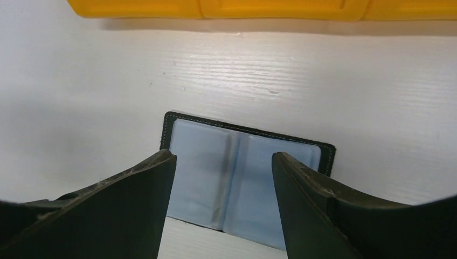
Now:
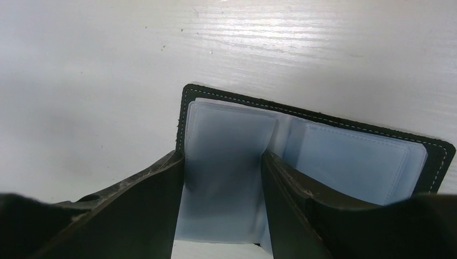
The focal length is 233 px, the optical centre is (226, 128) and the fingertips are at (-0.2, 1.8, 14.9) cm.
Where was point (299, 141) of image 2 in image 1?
[246, 148]
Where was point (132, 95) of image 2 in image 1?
[125, 119]
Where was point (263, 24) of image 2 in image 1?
[217, 71]
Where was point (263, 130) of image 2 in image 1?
[221, 141]
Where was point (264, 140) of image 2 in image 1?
[222, 148]
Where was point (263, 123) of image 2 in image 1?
[221, 137]
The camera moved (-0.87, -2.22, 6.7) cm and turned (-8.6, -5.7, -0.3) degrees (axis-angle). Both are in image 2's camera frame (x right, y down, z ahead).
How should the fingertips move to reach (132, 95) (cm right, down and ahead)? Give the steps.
Match in image 1: (125, 119)
Lens distortion: small
Corrected for the turn = (125, 119) rotated by (8.6, 5.7, 0.3) degrees = (150, 84)
Shift in x = 150 − 132 = 18 px
Pixels from centre = 150 − 226 = -76 px
Depth = (focal length × move right − pixels from centre × move ahead) ÷ shift = (233 × (-0.87) − (-76) × 6.7) ÷ 18 = (-202.71 − (-509.2)) ÷ 18 = 306.49 ÷ 18 = 17.0 cm
Right of the camera = (x − centre x) × depth ÷ focal length = (132 − 226) × 17.0 ÷ 233 = -6.9 cm
Down from the camera = (y − centre y) × depth ÷ focal length = (95 − 128) × 17.0 ÷ 233 = -2.4 cm
Offset = (right, down, depth) − fingertips = (-6.9, -2.4, 17.0) − (-0.2, 1.8, 14.9) = (-6.7, -4.2, 2.1) cm
Between the fingers? no
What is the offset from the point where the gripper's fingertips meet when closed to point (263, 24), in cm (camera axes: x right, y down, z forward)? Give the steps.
Match in image 1: (217, 71)
Lens distortion: small
Corrected for the turn = (217, 71) rotated by (8.6, 5.7, 0.3) degrees = (241, 32)
Shift in x = 241 − 263 = -22 px
Pixels from centre = 241 − 226 = 15 px
Depth = (focal length × move right − pixels from centre × move ahead) ÷ shift = (233 × (-0.87) − 15 × 6.7) ÷ (-22) = (-202.71 − 100.5) ÷ (-22) = -303.21 ÷ (-22) = 13.8 cm
Right of the camera = (x − centre x) × depth ÷ focal length = (263 − 226) × 13.8 ÷ 233 = 2.2 cm
Down from the camera = (y − centre y) × depth ÷ focal length = (24 − 128) × 13.8 ÷ 233 = -6.2 cm
Offset = (right, down, depth) − fingertips = (2.2, -6.2, 13.8) − (-0.2, 1.8, 14.9) = (2.4, -8.0, -1.1) cm
Between the fingers? no
